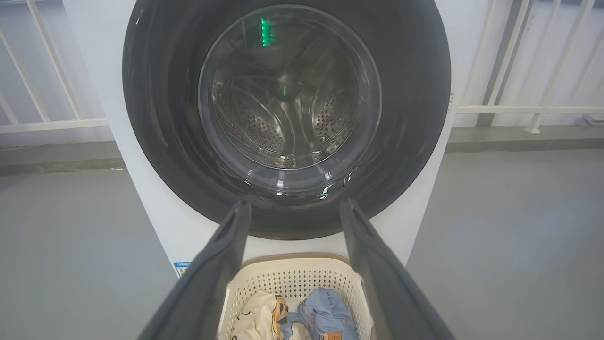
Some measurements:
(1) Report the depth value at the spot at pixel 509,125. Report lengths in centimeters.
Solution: 131 cm
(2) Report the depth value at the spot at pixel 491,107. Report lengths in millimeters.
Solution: 1242 mm
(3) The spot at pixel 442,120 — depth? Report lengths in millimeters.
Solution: 353 mm
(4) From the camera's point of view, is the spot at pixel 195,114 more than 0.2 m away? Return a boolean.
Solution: True
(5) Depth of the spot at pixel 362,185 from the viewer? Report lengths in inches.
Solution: 17 in
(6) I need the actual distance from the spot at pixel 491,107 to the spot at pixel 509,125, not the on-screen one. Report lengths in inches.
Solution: 8 in
